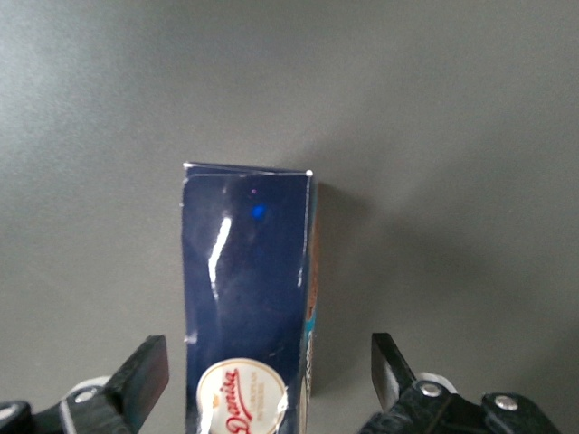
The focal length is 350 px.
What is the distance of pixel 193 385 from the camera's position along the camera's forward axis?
0.121 meters

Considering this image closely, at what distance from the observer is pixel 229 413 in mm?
117

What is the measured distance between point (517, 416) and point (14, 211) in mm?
307

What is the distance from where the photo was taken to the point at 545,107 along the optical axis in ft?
0.708

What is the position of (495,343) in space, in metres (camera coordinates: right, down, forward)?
(0.135, 0.081, 0.232)

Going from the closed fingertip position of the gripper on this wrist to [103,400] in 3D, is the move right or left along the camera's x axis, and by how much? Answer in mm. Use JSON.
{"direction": "left", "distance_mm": 43}

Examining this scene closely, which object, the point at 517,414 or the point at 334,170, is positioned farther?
the point at 334,170

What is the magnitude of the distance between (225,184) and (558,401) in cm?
26.6

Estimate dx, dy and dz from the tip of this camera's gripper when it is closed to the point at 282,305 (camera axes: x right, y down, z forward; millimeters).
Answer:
(9, -24, -45)

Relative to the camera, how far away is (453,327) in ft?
0.766

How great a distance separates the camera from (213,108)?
9.10 inches

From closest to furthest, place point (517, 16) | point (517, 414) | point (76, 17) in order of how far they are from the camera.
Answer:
1. point (517, 414)
2. point (517, 16)
3. point (76, 17)

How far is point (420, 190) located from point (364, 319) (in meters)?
0.094

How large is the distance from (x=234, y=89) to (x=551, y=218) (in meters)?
0.220

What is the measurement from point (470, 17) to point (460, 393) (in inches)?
9.61

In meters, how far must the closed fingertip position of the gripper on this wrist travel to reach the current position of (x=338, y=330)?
0.091

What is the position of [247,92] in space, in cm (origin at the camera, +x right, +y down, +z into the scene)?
(-2.9, -8.4, 22.8)

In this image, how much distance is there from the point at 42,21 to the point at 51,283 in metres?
0.180

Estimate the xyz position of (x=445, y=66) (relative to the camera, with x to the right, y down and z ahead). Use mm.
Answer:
(96, -97, 218)

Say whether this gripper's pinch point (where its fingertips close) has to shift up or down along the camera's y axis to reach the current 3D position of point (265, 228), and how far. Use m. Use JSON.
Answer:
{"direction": "up", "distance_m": 0.050}

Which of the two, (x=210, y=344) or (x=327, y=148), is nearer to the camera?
(x=210, y=344)

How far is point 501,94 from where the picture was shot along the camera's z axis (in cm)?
21.7

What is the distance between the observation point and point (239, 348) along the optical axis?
116 millimetres

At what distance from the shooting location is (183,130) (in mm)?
234

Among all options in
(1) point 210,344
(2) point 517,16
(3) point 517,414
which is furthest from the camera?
(2) point 517,16

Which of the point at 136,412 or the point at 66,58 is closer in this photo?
the point at 136,412

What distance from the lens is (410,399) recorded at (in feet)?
0.322
